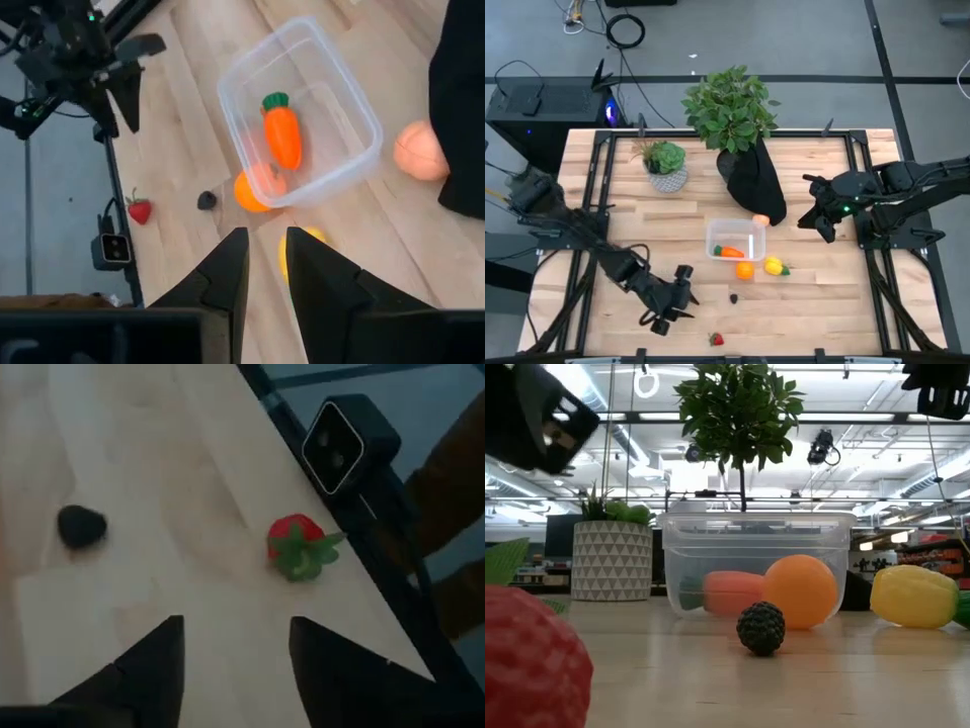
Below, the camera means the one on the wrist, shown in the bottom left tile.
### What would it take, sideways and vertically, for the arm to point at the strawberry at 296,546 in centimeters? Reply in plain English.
To aim the arm at the strawberry at 296,546, jog it 3.8 cm right and 0.1 cm up.

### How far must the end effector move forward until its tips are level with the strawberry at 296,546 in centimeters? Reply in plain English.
Projected onto the approach axis, the distance from the fingertips to the strawberry at 296,546 comes to 9.3 cm.

